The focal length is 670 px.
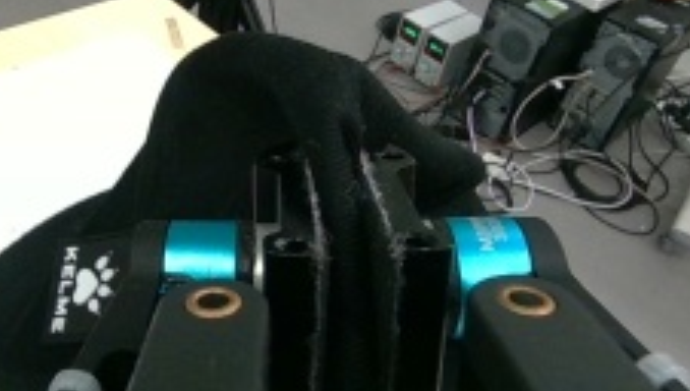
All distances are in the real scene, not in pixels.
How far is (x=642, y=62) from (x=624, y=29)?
0.296 feet

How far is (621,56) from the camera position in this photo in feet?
5.48

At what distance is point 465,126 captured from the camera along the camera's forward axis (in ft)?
5.66

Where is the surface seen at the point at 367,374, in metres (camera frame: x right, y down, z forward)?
(0.003, 0.022, 0.086)

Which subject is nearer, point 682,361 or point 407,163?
point 407,163

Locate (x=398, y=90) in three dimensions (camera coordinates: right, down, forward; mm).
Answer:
(141, -293, 1862)

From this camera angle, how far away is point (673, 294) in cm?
151.7

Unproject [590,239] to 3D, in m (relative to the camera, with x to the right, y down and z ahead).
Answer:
(0.547, 0.098, 1.588)

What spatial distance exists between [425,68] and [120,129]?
141.0 cm

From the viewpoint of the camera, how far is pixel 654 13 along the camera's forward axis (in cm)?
173.0

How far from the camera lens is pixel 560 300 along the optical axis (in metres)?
0.07

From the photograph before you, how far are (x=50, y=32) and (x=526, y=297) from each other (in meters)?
0.69

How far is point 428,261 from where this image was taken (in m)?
0.08

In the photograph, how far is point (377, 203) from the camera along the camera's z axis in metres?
0.09

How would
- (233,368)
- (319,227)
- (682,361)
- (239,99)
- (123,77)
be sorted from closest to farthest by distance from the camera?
(233,368), (319,227), (239,99), (123,77), (682,361)

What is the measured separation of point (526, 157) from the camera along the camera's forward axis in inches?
69.08

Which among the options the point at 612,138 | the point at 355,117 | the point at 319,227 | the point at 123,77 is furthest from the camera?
the point at 612,138

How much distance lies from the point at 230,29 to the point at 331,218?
155.6 centimetres

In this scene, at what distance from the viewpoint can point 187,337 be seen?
2.50 inches

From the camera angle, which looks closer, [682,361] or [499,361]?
[499,361]

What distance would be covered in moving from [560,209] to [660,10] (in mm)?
583

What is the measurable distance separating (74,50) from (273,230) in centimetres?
62.2

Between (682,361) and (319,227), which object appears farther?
(682,361)
